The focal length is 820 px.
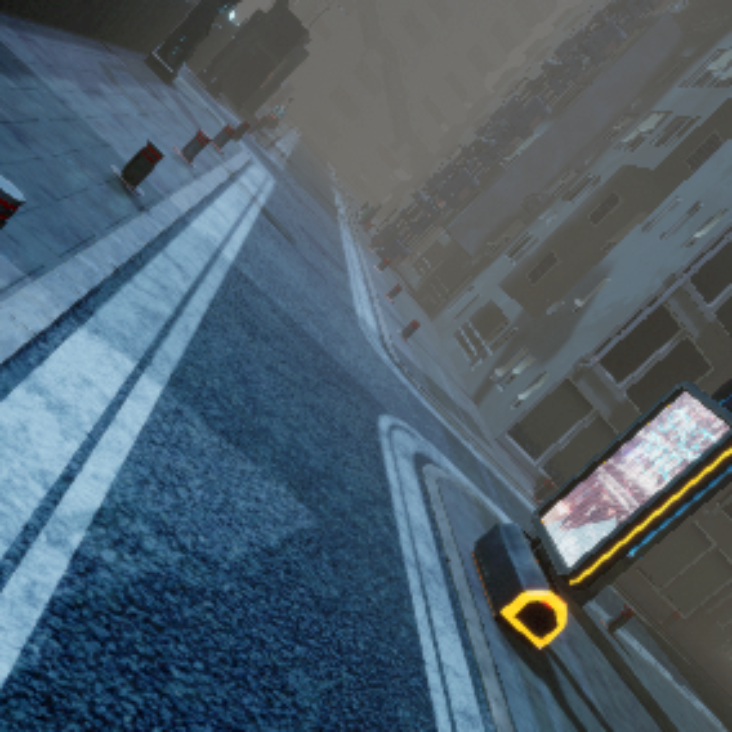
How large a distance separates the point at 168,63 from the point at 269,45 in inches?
478

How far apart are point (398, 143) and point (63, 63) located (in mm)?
62140

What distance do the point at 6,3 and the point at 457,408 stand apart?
36.8ft

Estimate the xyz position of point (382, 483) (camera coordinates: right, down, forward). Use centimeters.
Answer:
(22, 142, 972)

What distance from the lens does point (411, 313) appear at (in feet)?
96.9

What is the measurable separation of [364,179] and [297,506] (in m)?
81.0

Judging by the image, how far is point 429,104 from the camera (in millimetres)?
84493

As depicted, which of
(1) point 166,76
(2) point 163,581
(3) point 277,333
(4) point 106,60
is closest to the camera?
(2) point 163,581

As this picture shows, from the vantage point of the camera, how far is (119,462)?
5.37 metres

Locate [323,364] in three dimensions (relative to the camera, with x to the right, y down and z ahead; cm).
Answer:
(-53, 8, 1220)

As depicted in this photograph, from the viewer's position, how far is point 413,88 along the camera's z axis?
83728mm

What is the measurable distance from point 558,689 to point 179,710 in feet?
19.2

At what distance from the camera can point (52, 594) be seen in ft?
12.7

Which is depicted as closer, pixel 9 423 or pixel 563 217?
pixel 9 423

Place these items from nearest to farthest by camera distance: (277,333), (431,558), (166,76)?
(431,558)
(277,333)
(166,76)

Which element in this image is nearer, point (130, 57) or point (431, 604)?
point (431, 604)

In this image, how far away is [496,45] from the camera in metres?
84.4

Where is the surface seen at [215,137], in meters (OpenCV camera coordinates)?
(-3.15, -4.80, 20.77)

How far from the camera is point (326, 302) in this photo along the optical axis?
16669mm

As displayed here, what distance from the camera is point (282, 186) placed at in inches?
1054

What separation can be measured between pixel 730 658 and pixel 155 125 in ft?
91.9

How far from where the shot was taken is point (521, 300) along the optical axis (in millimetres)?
31376

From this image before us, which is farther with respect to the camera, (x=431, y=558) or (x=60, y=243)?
(x=431, y=558)
